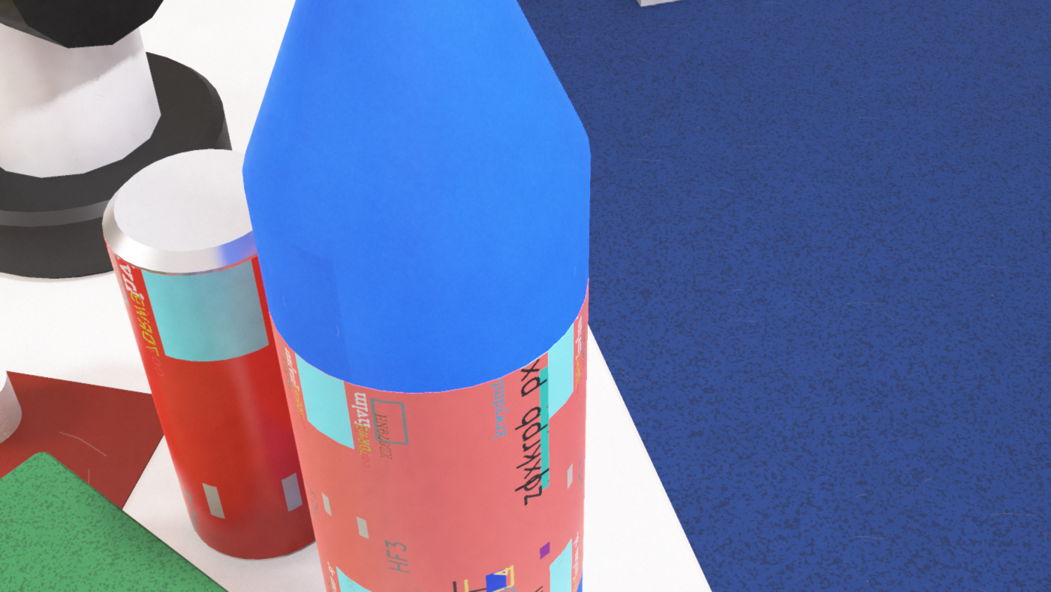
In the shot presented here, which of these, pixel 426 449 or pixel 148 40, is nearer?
pixel 426 449

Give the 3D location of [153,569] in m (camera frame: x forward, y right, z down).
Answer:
(0.387, -0.109, 0.080)

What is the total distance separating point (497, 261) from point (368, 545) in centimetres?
9.9

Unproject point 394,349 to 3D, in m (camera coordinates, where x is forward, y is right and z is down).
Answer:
(0.278, -0.028, 0.011)

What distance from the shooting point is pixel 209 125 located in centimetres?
56.0

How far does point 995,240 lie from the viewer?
189.9 cm

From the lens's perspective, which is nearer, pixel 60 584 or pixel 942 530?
pixel 60 584

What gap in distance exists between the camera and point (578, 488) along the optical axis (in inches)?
13.73

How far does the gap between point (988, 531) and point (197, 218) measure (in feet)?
4.436

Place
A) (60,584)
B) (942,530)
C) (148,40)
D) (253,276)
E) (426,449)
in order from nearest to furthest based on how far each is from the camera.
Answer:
(426,449)
(253,276)
(60,584)
(148,40)
(942,530)

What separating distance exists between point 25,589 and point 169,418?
0.063 meters

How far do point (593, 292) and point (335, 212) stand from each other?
1.578 meters

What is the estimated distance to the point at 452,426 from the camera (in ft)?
0.967

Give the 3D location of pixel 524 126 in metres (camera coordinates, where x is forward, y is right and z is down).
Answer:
(0.264, 0.000, -0.034)

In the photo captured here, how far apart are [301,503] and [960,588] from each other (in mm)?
1210

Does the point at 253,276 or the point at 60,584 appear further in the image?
the point at 60,584

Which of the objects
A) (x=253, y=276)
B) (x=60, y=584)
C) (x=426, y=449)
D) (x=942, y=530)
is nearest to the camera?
(x=426, y=449)

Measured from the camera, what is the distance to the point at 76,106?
0.519m

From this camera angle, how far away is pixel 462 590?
33.7 cm

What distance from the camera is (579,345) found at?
1.021 feet

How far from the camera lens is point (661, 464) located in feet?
5.265

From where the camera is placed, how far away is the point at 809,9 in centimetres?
237.5
